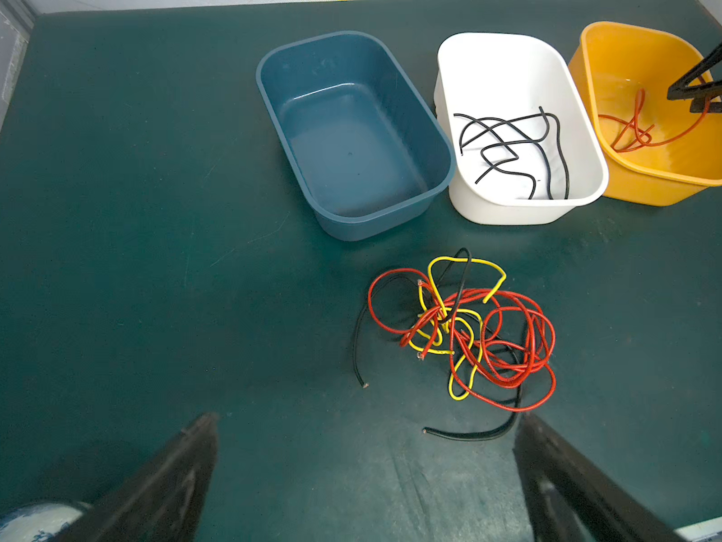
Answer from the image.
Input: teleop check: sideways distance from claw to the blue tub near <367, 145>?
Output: Around 1.1 centimeters right.
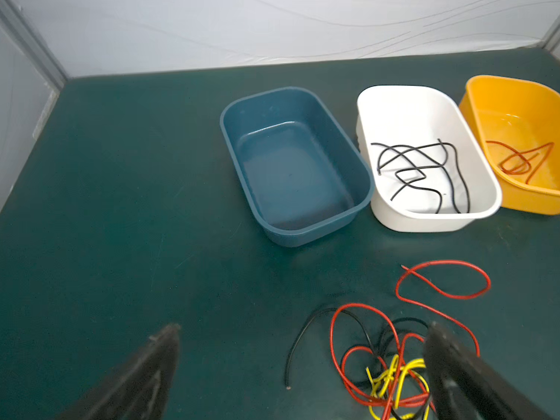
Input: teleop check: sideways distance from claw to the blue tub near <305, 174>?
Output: Around 1.5 centimeters right.
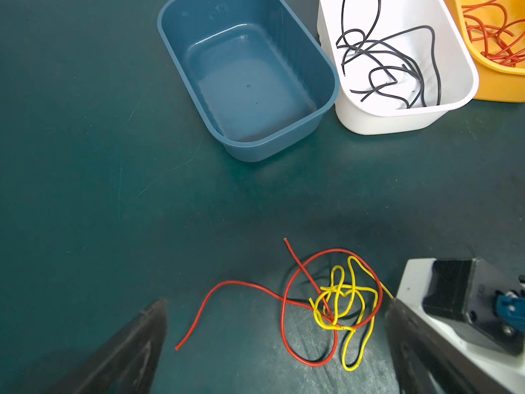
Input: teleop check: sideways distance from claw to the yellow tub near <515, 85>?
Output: Around 31.6 centimeters right.
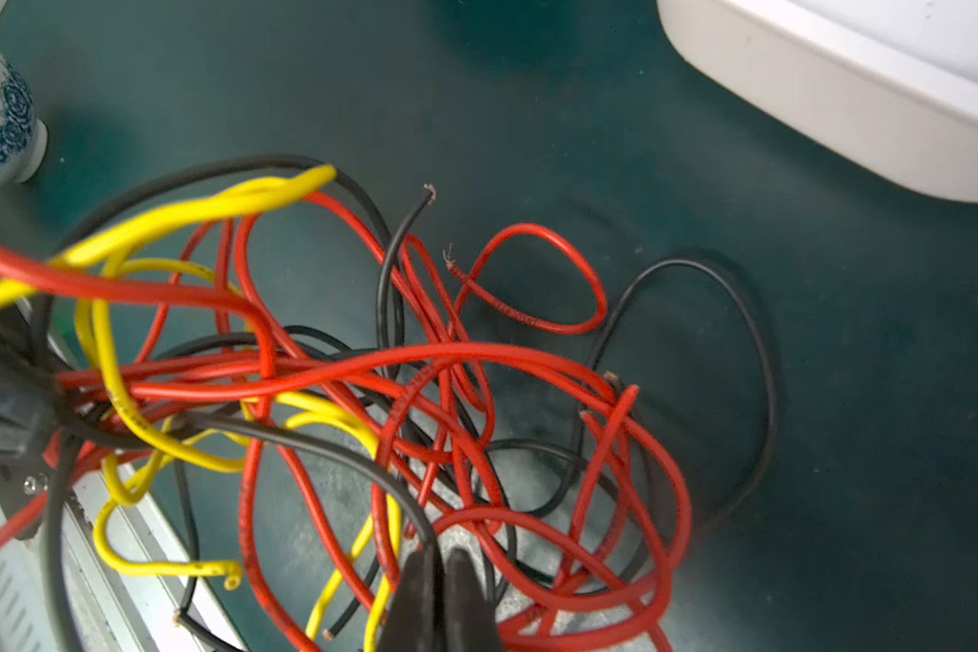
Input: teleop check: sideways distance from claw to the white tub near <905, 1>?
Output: Around 15.4 centimeters right.
